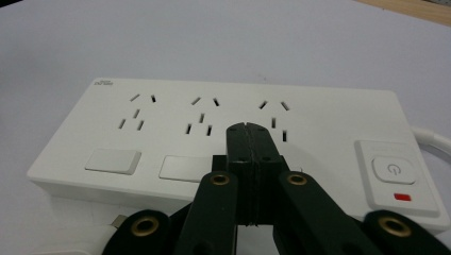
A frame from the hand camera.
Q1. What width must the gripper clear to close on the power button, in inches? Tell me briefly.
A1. Around 0.7 inches across.

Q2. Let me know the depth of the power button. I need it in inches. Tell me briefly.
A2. The depth is 4.4 inches.

